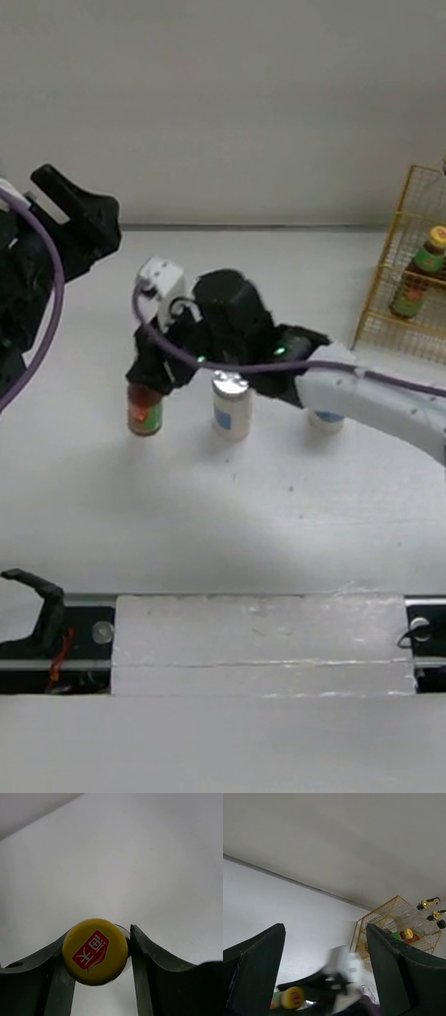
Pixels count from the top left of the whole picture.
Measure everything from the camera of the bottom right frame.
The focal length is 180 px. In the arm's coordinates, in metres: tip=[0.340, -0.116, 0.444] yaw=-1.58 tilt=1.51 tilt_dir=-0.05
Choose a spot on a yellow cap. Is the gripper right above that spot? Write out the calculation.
Yellow cap: at (292, 997)
Going straight down, the gripper lands at: (234, 997)
Offset right in the image ≈ 0.050 m
Offset up in the image ≈ -0.027 m
Image right, in the arm's axes = (cos(yaw), sin(yaw)) = (cos(-1.58), sin(-1.58)) = (-0.009, -1.000)
Image up, in the arm's axes = (-sin(yaw), cos(yaw)) = (1.000, -0.009)
Move = offset right × image right + offset up × image up = 0.050 × (-0.009, -1.000) + (-0.027) × (1.000, -0.009) = (-0.027, -0.050) m
Goal = tip + move = (0.340, -0.116) + (-0.027, -0.050) = (0.313, -0.166) m
Length of the move = √((-0.027)² + (-0.050)²) = 0.057 m
Lined up (within 0.02 m)? 0.057 ≥ 0.02, so no
